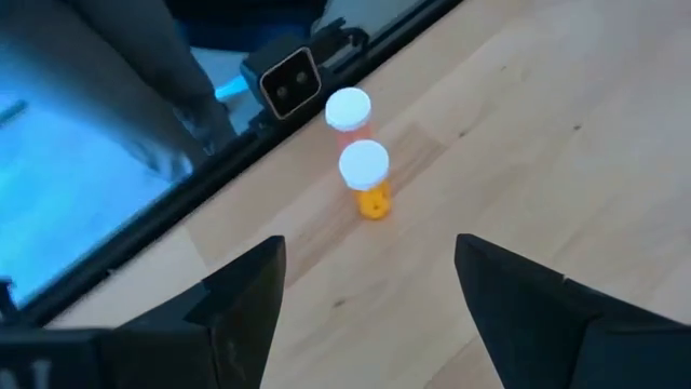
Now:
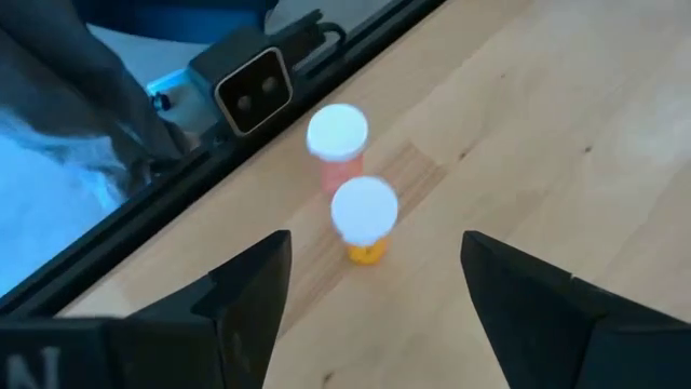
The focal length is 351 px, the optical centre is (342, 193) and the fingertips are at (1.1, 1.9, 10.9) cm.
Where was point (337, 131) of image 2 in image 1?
[349, 106]
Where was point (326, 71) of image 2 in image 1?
[351, 67]
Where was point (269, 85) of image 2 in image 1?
[301, 78]
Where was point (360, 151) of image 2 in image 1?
[366, 120]
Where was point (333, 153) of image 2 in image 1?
[346, 124]
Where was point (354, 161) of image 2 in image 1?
[362, 131]
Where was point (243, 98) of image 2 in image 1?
[281, 89]
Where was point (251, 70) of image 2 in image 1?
[286, 66]
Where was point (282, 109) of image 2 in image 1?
[312, 98]
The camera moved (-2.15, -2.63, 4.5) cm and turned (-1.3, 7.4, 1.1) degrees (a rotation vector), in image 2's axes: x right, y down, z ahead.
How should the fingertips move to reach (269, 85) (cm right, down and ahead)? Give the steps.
Same point in image 1: (301, 78)
Lens distortion: small
Without the rotation = (301, 78) rotated by (1.3, -7.4, -1.1) degrees = (251, 67)
Disparity in x = 251 - 269 = -18 px
Pixels from centre = 251 - 342 = -91 px
Depth = (focal length * move right - pixels from centre * move ahead) / disparity = (351 * (-2.15) - (-91) * 4.5) / (-18) = (-754.65 - (-409.5)) / (-18) = -345.15 / (-18) = 19.2 cm
Right of the camera = (x - centre x) * depth / focal length = (269 - 342) * 19.2 / 351 = -4.0 cm
Down from the camera = (y - centre y) * depth / focal length = (85 - 193) * 19.2 / 351 = -5.9 cm
Offset = (right, down, depth) - fingertips = (-4.0, -5.9, 19.2) - (1.1, 1.9, 10.9) = (-5.1, -7.8, 8.3) cm
If I closed now, would that point be between the fingertips? no
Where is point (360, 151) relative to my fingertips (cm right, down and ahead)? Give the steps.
Same point in image 1: (366, 120)
Lens distortion: small
Without the rotation = (366, 120) rotated by (1.3, -7.4, -1.1) degrees = (319, 112)
Disparity in x = 319 - 360 = -41 px
Pixels from centre = 319 - 342 = -23 px
Depth = (focal length * move right - pixels from centre * move ahead) / disparity = (351 * (-2.15) - (-23) * 4.5) / (-41) = (-754.65 - (-103.5)) / (-41) = -651.15 / (-41) = 15.9 cm
Right of the camera = (x - centre x) * depth / focal length = (360 - 342) * 15.9 / 351 = 0.8 cm
Down from the camera = (y - centre y) * depth / focal length = (151 - 193) * 15.9 / 351 = -1.9 cm
Offset = (right, down, depth) - fingertips = (0.8, -1.9, 15.9) - (1.1, 1.9, 10.9) = (-0.3, -3.8, 5.0) cm
If I closed now, would that point be between the fingertips? no
